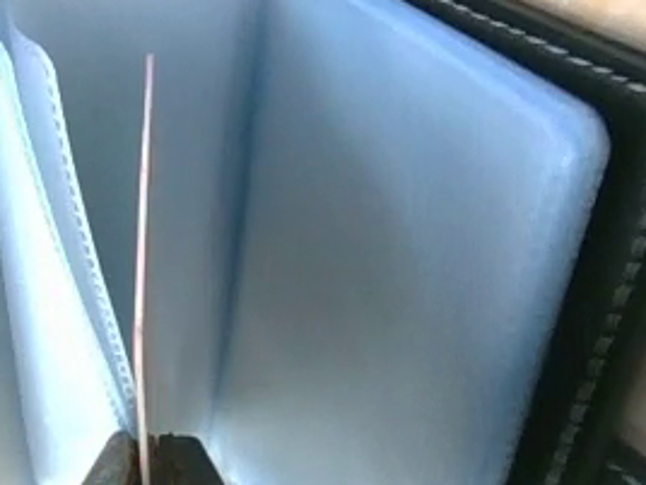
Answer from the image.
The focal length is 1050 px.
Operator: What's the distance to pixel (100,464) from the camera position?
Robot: 0.123 m
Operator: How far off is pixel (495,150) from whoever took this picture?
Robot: 0.116 m
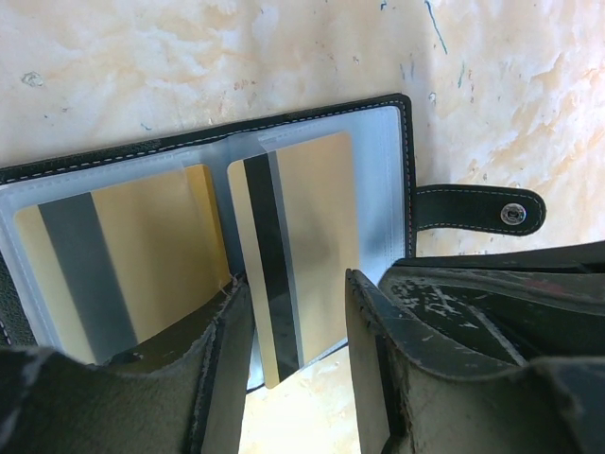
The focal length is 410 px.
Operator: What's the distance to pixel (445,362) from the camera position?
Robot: 0.070 m
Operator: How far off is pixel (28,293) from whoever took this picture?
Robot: 0.108 m
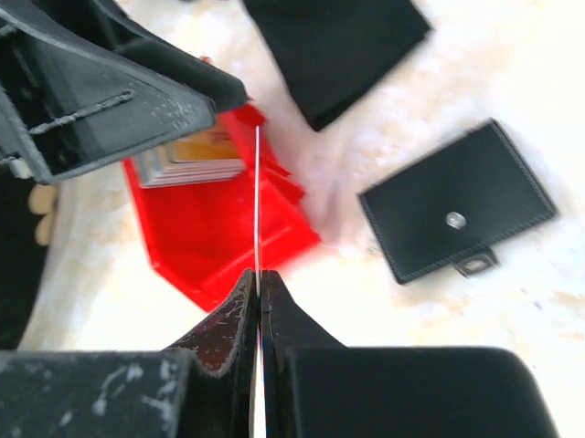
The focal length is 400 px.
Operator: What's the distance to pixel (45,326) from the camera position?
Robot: 0.496 m
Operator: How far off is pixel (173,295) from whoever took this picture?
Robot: 0.397 m
